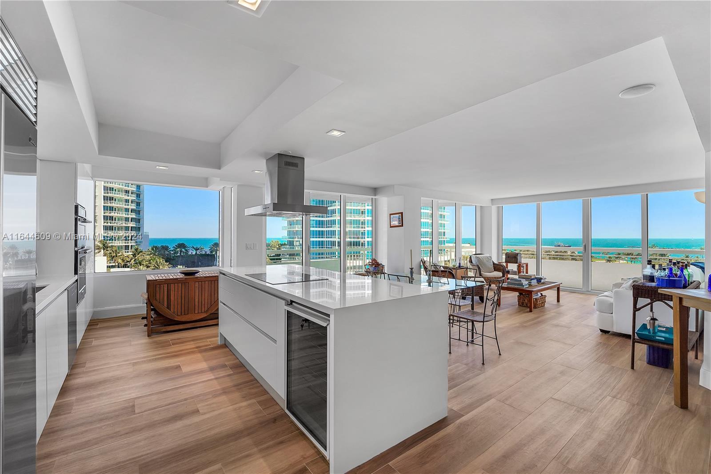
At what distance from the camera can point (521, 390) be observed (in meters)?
2.66

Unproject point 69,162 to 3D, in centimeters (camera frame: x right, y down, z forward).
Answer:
(-317, -82, 351)

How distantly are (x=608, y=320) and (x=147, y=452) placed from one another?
515 cm

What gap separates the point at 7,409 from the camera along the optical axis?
1040 mm

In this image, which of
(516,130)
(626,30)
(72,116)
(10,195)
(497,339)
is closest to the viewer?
(10,195)

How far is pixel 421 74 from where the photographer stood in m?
1.70

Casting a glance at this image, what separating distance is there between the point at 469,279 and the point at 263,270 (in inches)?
140

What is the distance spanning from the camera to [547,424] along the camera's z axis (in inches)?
85.6

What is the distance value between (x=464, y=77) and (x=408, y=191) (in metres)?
5.54

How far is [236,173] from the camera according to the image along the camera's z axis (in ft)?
13.8

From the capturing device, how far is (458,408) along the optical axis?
7.79 feet

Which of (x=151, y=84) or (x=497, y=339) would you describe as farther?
(x=497, y=339)

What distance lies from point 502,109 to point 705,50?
4.80 feet

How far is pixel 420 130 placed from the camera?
11.3 ft

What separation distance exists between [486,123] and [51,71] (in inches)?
129

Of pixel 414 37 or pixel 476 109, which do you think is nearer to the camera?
pixel 414 37

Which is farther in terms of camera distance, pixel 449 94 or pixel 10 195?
pixel 449 94

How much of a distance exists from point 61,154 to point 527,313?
262 inches

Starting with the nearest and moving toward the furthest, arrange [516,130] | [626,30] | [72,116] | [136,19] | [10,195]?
[10,195], [626,30], [136,19], [72,116], [516,130]

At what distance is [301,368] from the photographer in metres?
2.15

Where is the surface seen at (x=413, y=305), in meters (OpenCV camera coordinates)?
(0.37, 0.44, 2.06)

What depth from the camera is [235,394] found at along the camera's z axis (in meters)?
2.62

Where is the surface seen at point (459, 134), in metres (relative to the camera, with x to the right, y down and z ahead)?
(1.17, -1.14, 3.55)
